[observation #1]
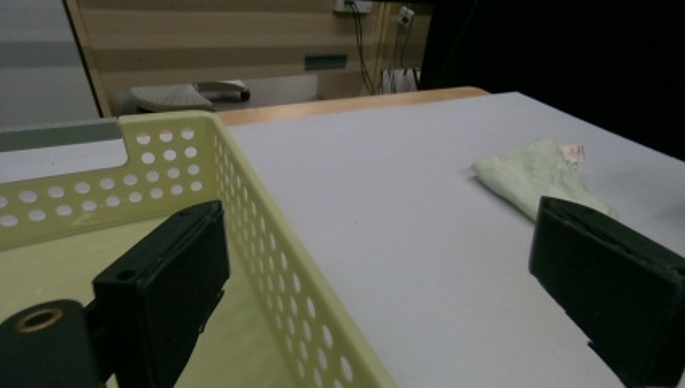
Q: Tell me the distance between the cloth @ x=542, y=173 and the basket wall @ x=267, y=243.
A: I'd say 31.6 cm.
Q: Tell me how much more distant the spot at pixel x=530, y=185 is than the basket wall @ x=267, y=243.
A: About 16.8 cm further away.
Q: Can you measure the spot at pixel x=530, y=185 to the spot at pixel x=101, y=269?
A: Best guess: 38.1 cm.
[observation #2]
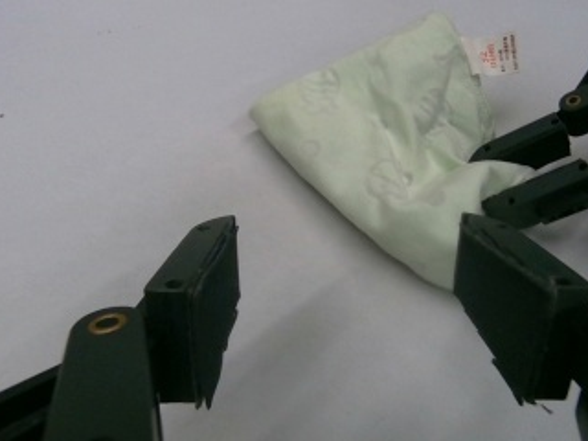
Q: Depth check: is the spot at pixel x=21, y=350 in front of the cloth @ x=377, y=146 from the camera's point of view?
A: yes
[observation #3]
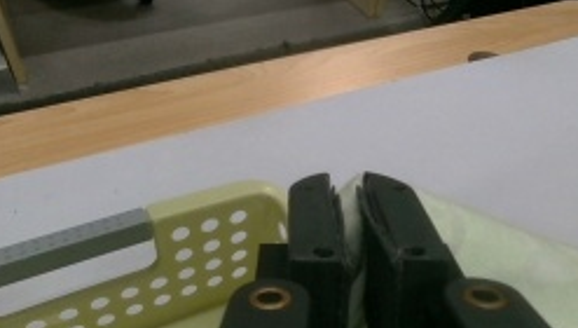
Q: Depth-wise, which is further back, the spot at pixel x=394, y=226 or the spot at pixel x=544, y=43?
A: The more distant is the spot at pixel x=544, y=43.
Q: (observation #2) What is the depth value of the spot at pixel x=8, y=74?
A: Roughly 21.3 cm.
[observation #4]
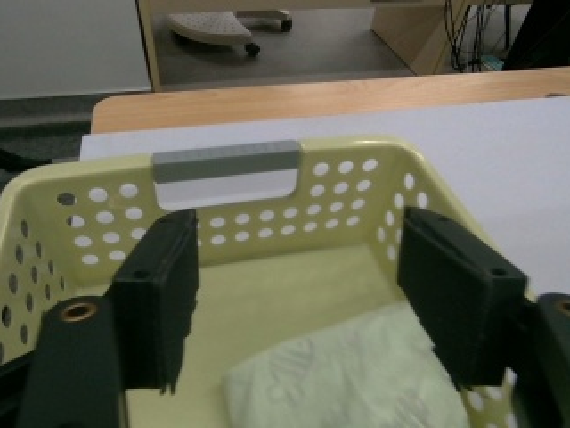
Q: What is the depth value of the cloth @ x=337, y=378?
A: Maybe 18.1 cm.
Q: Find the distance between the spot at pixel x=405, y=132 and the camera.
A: The spot at pixel x=405, y=132 sits about 37.6 cm away.
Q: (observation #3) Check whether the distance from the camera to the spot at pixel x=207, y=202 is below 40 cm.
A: yes
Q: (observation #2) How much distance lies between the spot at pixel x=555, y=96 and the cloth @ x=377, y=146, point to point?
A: Best guess: 14.9 cm.
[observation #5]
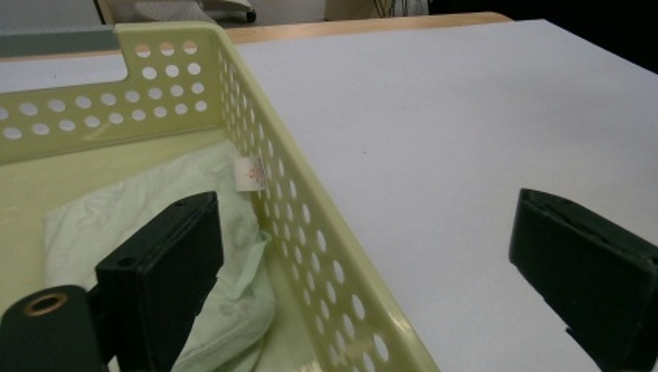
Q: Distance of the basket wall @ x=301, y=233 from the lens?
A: Looks like 15.6 cm.
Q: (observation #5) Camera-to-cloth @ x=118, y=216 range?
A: About 18.1 cm from the camera.
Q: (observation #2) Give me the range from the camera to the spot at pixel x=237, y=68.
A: Approximately 23.0 cm.
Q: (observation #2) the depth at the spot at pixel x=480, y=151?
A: About 17.8 cm.
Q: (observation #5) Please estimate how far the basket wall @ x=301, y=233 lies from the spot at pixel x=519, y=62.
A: Around 44.4 cm.
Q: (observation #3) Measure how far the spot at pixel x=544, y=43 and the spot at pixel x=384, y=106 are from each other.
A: About 27.6 cm.
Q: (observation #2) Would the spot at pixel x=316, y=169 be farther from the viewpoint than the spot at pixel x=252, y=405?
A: yes
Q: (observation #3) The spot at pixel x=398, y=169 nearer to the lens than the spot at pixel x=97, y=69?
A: yes
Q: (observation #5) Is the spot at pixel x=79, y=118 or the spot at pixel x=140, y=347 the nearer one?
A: The spot at pixel x=140, y=347 is closer.
